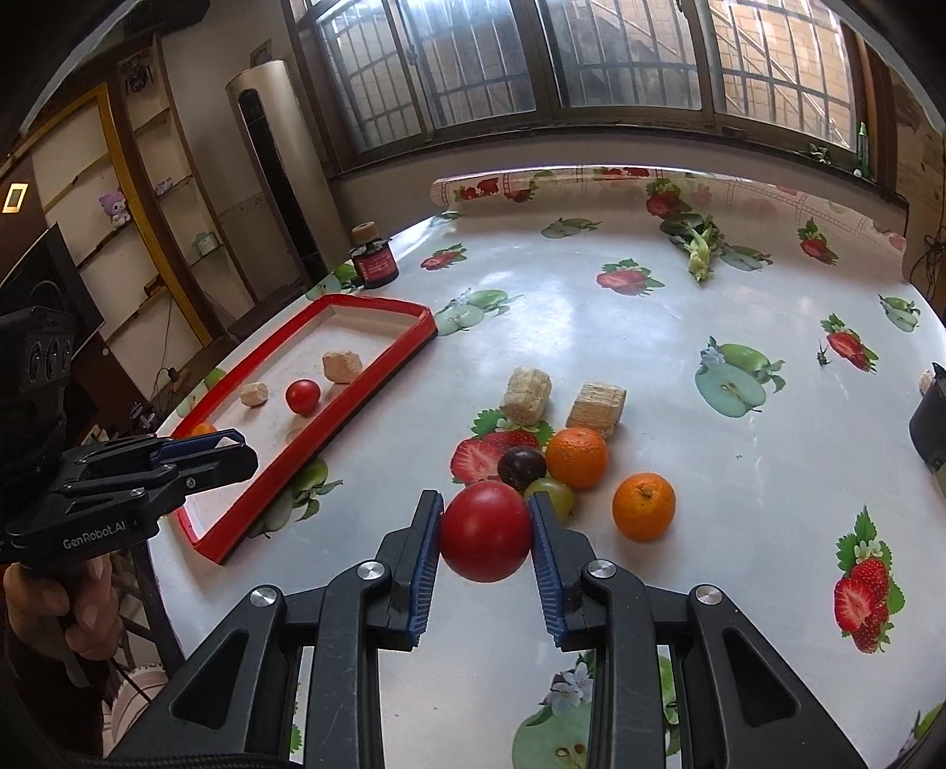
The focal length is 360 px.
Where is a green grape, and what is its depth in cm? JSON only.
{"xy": [563, 497], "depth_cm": 18.5}
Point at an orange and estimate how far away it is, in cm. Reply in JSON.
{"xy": [576, 452], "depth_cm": 19.2}
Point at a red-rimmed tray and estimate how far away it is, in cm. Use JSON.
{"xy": [385, 332], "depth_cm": 38.1}
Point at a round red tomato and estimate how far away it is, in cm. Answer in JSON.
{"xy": [484, 527], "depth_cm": 10.2}
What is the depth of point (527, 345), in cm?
31.4
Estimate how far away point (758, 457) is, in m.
0.186
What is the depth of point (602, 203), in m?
0.513
